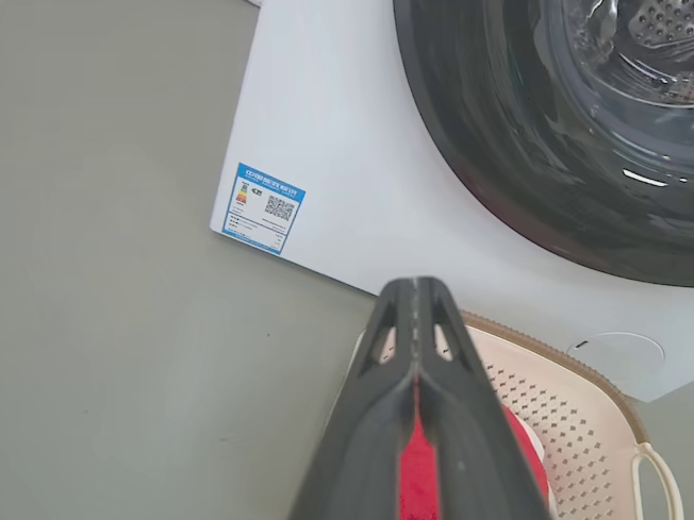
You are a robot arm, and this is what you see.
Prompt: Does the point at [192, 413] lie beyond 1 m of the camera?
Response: no

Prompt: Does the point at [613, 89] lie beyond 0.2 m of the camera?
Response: yes

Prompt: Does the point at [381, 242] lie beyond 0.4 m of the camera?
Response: yes

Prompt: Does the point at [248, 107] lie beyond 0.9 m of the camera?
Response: no

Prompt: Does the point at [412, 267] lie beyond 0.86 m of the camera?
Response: no

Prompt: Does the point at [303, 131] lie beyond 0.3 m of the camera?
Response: yes

